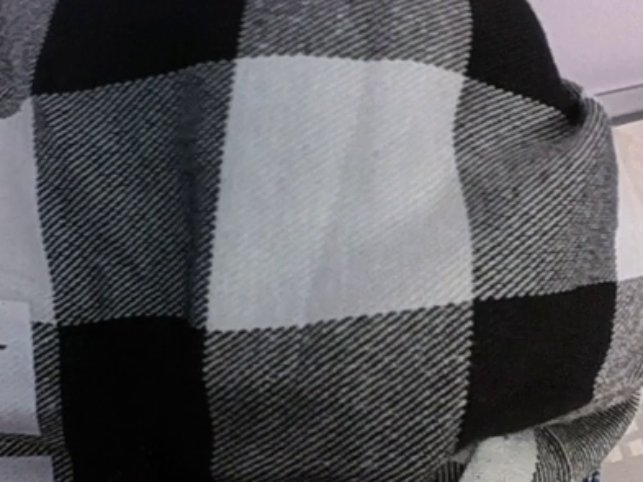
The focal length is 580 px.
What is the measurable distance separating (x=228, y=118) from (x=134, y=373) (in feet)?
0.143

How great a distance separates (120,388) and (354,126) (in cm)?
5.6

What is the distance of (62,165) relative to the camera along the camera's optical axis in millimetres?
95

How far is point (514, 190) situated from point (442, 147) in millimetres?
13

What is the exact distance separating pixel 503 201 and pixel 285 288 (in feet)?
0.114

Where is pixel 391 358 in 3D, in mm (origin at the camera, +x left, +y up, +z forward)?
(-9, -16, 75)

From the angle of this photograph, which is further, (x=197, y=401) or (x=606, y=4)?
(x=606, y=4)

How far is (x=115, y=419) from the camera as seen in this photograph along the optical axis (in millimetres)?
89

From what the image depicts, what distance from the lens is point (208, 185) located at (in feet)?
0.282

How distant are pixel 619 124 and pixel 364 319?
0.371 meters

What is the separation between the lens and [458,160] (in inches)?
3.41

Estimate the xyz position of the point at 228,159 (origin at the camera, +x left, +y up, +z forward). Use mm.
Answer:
(14, 12, 86)

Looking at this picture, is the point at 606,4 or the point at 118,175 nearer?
the point at 118,175

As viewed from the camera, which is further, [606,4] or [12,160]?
[606,4]

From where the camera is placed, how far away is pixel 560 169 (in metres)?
0.089

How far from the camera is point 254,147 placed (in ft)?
0.282

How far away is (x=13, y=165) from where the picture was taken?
9.8cm

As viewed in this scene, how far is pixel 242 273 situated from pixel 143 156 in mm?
29

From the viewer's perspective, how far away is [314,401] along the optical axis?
0.075 meters

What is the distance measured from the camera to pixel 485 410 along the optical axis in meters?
0.079

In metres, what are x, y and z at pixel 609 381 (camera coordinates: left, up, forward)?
(-0.050, -0.025, 0.090)
